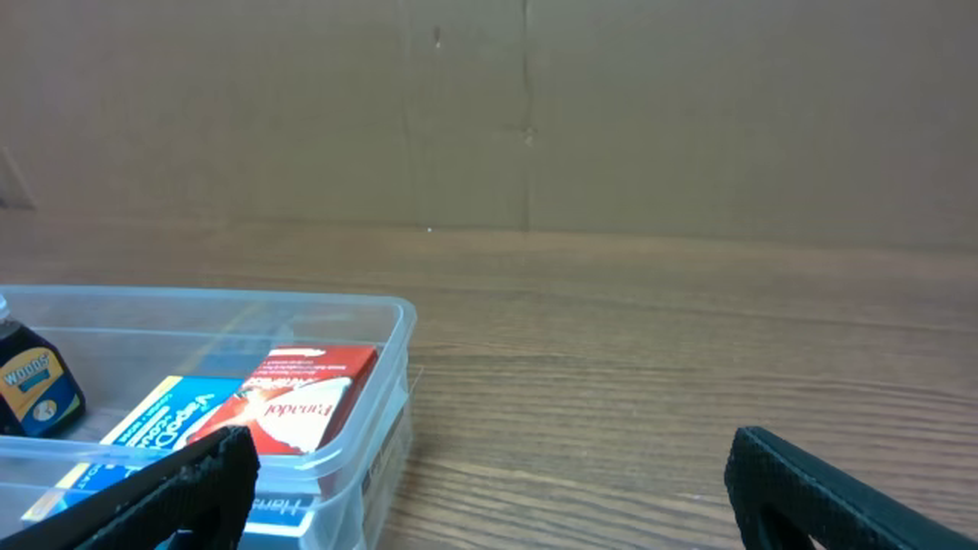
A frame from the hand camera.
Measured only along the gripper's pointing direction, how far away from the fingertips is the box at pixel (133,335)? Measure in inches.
The box at pixel (133,335) is 8.8 inches ahead.
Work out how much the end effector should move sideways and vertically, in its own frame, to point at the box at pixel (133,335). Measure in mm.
Go 249 millimeters to the left and 112 millimeters down.
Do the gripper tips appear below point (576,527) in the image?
No.
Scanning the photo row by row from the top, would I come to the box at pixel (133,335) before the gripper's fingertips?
Yes.
